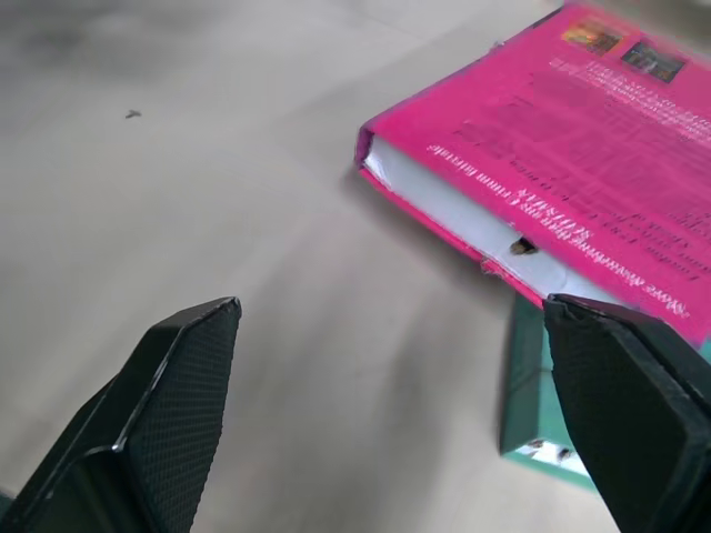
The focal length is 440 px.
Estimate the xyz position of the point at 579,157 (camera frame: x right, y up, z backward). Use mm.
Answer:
(107, 50, -202)

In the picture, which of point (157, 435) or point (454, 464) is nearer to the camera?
point (157, 435)

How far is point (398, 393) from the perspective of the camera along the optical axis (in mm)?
180

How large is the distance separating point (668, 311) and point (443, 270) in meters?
0.093

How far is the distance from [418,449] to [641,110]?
216mm

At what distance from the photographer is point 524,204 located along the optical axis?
0.176 m

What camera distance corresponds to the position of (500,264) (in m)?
0.186

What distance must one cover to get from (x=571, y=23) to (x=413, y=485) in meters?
0.301

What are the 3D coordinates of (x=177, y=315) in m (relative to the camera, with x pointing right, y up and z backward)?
(-0.033, -0.010, -0.085)

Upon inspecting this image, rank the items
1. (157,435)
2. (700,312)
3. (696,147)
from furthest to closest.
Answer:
(696,147) > (700,312) > (157,435)

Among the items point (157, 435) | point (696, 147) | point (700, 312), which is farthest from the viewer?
point (696, 147)

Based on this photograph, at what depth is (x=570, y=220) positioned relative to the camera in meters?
0.174

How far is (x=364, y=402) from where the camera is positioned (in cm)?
17.5

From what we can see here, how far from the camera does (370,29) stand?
1.174 feet

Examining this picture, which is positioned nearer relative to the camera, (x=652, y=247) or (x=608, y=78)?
(x=652, y=247)

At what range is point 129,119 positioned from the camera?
0.814ft

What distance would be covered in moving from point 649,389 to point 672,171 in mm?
192

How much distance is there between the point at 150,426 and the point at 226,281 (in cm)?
14.1

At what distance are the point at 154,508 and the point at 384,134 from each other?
6.55 inches

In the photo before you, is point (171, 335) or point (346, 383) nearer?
point (171, 335)

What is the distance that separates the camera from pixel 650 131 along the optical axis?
0.226m

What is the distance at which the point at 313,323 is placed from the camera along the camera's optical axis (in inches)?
7.62

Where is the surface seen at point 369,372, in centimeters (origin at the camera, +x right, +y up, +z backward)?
(0.9, -4.4, -18.4)
